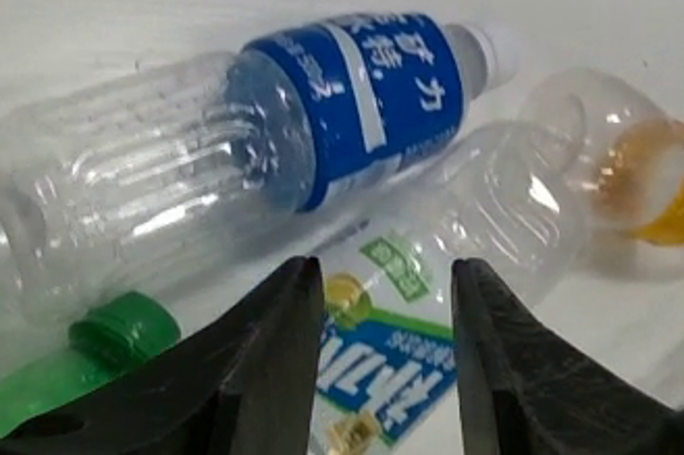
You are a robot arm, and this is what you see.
Q1. Which of the blue label seen at (375, 77) or the white cap seen at (500, 42) would come nearer the other if slid rightward in the camera's view?
A1. the blue label

Q2. If a robot correctly reported which side of the blue label seen at (375, 77) the white cap seen at (500, 42) is on, what did it report, left or right?
A2. right

